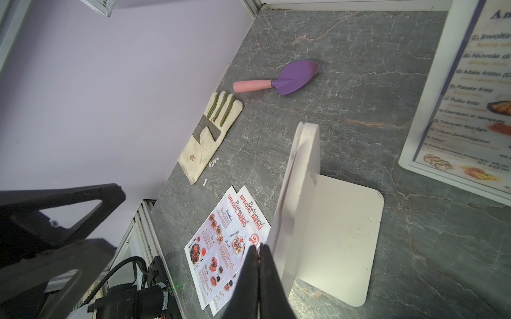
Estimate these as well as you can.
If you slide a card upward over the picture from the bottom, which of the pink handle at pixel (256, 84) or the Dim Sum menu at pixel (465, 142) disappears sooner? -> the Dim Sum menu
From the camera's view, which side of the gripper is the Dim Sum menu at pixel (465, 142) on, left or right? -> right
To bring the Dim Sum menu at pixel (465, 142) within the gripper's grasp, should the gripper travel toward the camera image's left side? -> no
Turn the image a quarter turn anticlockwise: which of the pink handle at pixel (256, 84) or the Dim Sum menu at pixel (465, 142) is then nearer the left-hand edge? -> the pink handle
